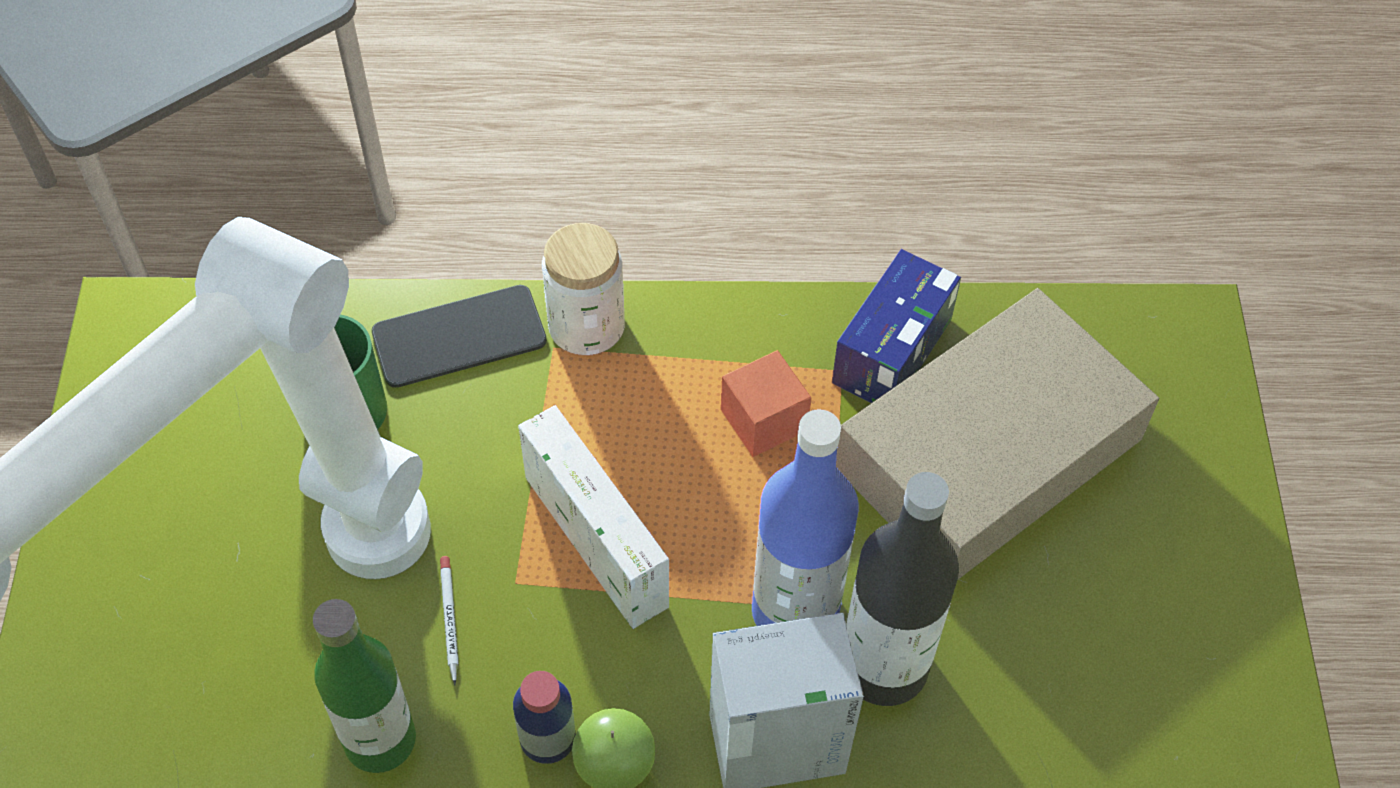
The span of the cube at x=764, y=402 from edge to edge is 0.08 m.
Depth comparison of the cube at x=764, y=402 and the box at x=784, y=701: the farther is the cube.
